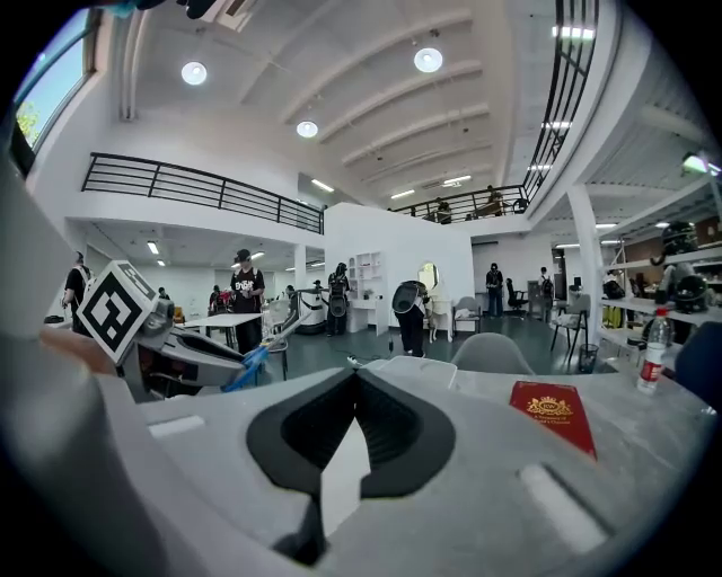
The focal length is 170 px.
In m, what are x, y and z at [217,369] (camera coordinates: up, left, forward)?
(-0.089, 0.148, 0.140)

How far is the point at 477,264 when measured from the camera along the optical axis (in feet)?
14.589

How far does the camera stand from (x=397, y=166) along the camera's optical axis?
588.0 cm

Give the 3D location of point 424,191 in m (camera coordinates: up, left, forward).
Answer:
(4.220, -3.022, 6.767)

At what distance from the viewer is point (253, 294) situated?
7.064ft

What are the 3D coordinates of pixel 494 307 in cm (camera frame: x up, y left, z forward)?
(-62.7, -394.8, 410.4)

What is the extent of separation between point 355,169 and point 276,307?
6381 mm

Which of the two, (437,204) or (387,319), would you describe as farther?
(437,204)

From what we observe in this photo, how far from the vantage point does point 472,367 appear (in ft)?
2.232

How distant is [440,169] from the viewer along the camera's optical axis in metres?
5.782

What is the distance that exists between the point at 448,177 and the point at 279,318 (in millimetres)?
7923

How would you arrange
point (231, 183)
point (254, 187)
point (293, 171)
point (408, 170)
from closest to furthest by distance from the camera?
point (231, 183), point (254, 187), point (293, 171), point (408, 170)

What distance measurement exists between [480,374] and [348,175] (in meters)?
7.837

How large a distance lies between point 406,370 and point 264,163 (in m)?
5.682

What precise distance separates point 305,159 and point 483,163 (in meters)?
6.734

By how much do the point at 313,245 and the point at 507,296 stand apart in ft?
19.428

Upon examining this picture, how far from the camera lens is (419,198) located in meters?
6.941

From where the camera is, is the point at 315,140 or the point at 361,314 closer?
the point at 361,314

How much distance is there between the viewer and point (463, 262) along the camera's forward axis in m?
3.009

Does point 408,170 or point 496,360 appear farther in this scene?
point 408,170

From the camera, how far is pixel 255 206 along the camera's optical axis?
11.960ft

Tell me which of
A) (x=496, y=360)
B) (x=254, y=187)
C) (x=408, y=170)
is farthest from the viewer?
(x=408, y=170)

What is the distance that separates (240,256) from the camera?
202.5 cm
